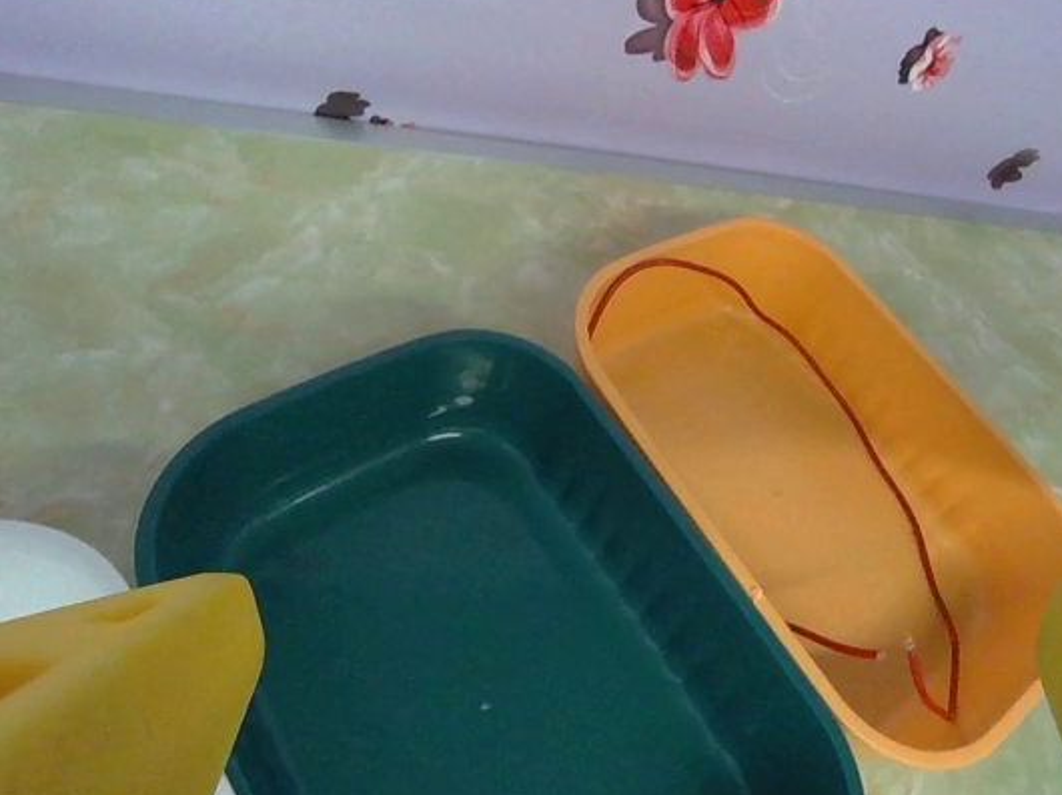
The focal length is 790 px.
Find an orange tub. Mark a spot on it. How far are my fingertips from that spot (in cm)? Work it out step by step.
Where the fingertips would meet: pixel (648, 569), depth ≈ 9.5 cm
Orange tub: pixel (1000, 507), depth ≈ 37.7 cm
Forward = object depth - fingertip depth = 37.7 - 9.5 = 28.2 cm
Right of the fingertips ≈ 17.3 cm
Down from the fingertips ≈ 5.9 cm
Distance = √(forward² + right² + down²) = √(28.2² + 17.3² + 5.9²) = 33.6 cm
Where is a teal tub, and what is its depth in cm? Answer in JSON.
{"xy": [301, 467], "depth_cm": 30.8}
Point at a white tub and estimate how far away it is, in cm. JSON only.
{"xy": [29, 567], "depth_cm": 23.1}
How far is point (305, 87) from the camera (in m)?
0.46
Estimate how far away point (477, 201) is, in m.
0.45
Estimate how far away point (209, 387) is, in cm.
34.0
